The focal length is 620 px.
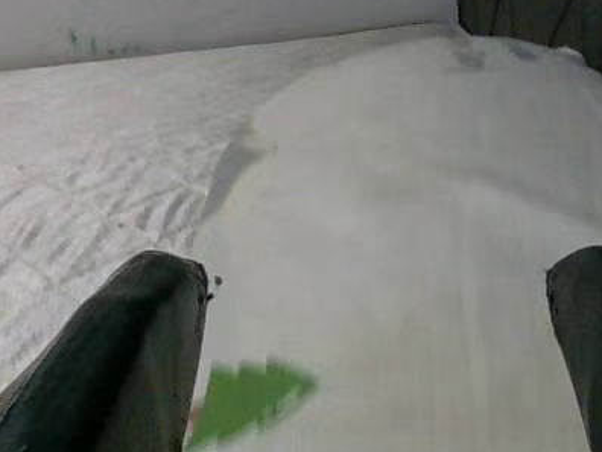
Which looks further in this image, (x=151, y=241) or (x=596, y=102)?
(x=151, y=241)

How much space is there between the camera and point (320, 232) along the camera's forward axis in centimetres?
26.4

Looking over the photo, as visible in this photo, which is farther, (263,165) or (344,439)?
(263,165)

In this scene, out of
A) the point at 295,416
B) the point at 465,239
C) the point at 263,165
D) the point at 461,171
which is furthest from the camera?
the point at 263,165

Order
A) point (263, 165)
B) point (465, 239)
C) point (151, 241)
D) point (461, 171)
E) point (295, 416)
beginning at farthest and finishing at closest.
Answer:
point (151, 241) > point (263, 165) > point (461, 171) > point (465, 239) > point (295, 416)

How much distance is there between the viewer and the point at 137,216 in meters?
0.663

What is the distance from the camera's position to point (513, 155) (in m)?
0.259

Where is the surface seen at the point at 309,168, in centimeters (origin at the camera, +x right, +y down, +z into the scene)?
(0.5, -2.9, 31.7)

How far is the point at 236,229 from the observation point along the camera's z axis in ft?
1.035

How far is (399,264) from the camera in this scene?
0.224m

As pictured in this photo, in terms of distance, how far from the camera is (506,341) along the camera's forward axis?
7.18 inches

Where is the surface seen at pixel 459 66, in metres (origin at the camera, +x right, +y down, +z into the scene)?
(0.097, -0.097, 0.373)

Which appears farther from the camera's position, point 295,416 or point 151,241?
point 151,241

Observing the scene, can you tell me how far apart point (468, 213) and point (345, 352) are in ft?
0.239

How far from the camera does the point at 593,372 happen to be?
0.288 ft

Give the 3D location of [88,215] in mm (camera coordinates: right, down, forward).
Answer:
(-227, -11, 682)

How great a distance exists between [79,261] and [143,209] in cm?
10.4

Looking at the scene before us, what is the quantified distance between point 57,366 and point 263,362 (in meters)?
0.154

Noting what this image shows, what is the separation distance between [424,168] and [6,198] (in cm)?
63.0

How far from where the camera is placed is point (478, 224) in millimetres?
225

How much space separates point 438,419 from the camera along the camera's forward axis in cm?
17.0

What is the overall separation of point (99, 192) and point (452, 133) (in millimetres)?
538

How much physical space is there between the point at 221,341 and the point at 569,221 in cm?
13.6
